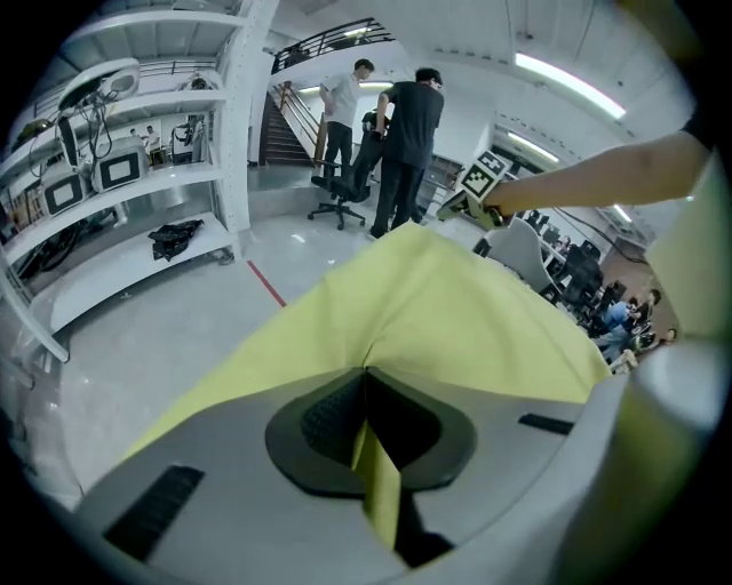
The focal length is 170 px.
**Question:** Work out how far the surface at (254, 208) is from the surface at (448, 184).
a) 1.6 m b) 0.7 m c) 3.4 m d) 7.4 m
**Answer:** c

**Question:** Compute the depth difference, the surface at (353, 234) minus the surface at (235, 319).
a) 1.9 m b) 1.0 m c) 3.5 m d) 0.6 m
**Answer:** b

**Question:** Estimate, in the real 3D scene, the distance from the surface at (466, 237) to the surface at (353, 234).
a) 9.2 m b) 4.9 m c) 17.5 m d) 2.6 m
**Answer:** d

